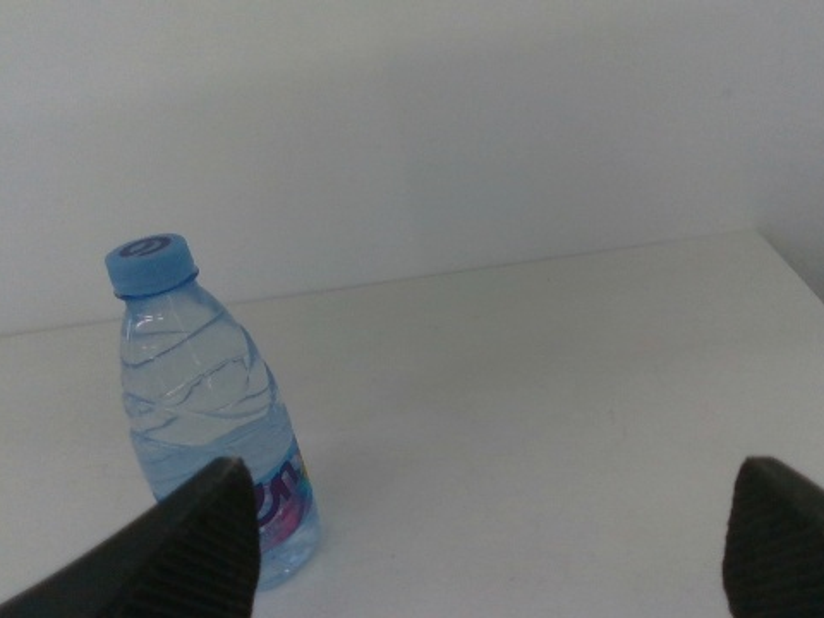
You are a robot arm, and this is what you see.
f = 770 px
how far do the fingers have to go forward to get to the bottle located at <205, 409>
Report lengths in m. 0.181
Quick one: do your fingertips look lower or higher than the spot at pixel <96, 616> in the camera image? higher
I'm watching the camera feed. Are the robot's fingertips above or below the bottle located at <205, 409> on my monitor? below
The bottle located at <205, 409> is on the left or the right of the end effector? left
